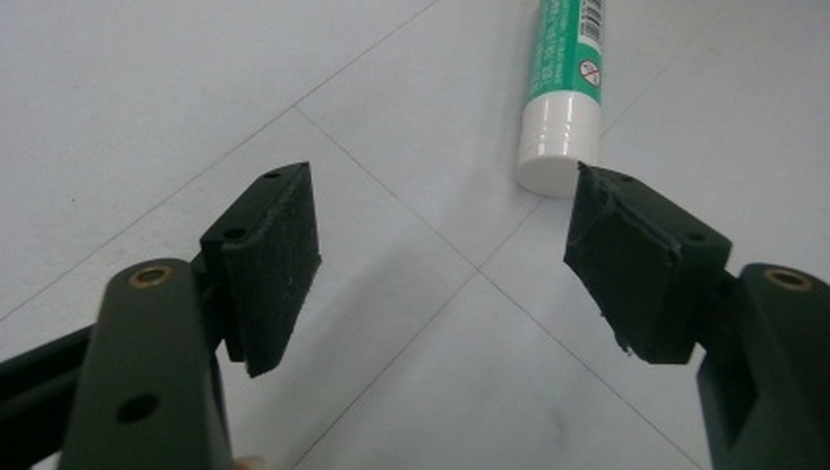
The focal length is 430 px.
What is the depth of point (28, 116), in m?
0.155
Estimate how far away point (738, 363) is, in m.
0.065
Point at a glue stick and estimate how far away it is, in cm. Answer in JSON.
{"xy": [560, 120], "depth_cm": 13.5}
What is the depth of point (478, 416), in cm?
12.3
